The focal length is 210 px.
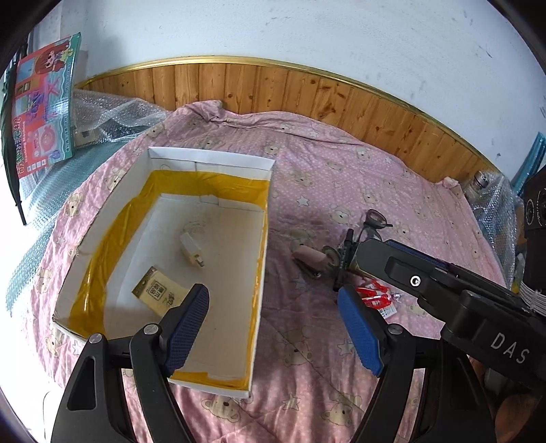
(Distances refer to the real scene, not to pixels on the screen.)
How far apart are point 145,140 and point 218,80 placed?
0.286 meters

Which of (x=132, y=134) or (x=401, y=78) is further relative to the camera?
(x=132, y=134)

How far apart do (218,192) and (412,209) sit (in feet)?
1.686

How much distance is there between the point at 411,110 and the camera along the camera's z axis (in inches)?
18.36

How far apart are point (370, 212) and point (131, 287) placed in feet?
1.598

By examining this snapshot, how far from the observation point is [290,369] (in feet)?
0.786

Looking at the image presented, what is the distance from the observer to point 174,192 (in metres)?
0.368

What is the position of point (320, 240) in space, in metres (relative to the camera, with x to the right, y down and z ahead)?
(0.087, 0.018, 0.381)

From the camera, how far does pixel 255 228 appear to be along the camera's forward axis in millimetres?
375

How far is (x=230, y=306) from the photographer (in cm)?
28.7

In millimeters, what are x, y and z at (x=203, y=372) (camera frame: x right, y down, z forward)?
(-91, 186, 217)

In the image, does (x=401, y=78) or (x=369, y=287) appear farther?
(x=401, y=78)

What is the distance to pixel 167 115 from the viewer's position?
534 mm

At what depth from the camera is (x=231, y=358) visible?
0.241 meters

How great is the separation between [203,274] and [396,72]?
705 mm

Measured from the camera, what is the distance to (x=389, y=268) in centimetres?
9.6

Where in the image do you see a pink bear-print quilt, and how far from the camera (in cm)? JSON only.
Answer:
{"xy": [341, 177], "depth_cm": 51.8}

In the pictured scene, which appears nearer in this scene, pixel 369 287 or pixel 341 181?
pixel 369 287
